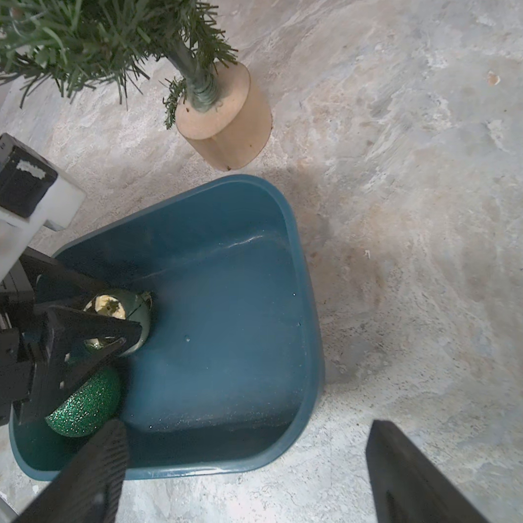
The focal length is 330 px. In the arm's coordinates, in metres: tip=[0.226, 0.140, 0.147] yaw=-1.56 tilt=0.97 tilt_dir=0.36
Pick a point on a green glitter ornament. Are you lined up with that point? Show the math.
Green glitter ornament: at (88, 409)
Where the gripper would land, going straight down: (346, 420)
Gap right in the image: about -0.187 m
Gap up in the image: about 0.004 m
Image right, in the arm's axes = (cos(yaw), sin(yaw)) = (cos(-1.56), sin(-1.56)) = (0.011, -1.000)
Image up, in the arm's axes = (-sin(yaw), cos(yaw)) = (1.000, 0.011)
Move = gap right * image right + gap up * image up = -0.187 * (0.011, -1.000) + 0.004 * (1.000, 0.011) = (0.002, 0.187) m
Target = tip + move = (0.226, 0.140) + (0.002, 0.187) = (0.228, 0.327) m
Distance to move = sqrt(0.002^2 + 0.187^2) = 0.187 m
Lined up (within 0.02 m)? 0.187 >= 0.02, so no
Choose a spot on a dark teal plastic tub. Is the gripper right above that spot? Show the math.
Dark teal plastic tub: at (222, 379)
Where the gripper would land, going straight down: (346, 420)
Gap right in the image: about -0.091 m
Gap up in the image: about 0.025 m
Image right, in the arm's axes = (cos(yaw), sin(yaw)) = (cos(-1.56), sin(-1.56)) = (0.011, -1.000)
Image up, in the arm's axes = (-sin(yaw), cos(yaw)) = (1.000, 0.011)
Move = gap right * image right + gap up * image up = -0.091 * (0.011, -1.000) + 0.025 * (1.000, 0.011) = (0.024, 0.091) m
Target = tip + move = (0.226, 0.140) + (0.024, 0.091) = (0.250, 0.231) m
Distance to move = sqrt(0.024^2 + 0.091^2) = 0.094 m
Lined up (within 0.02 m)? 0.094 >= 0.02, so no
